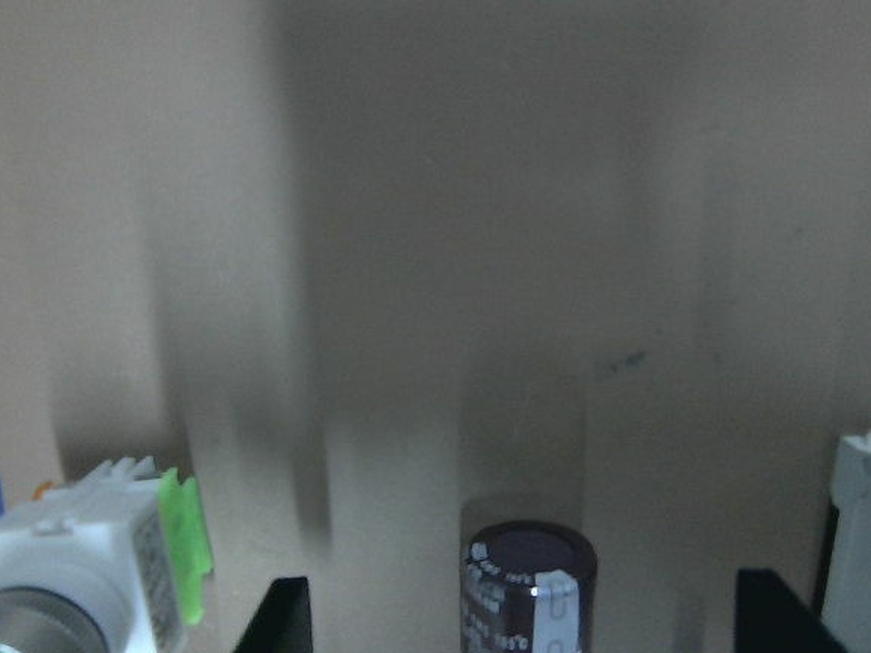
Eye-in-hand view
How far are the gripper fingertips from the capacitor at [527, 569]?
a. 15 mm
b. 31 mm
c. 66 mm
a
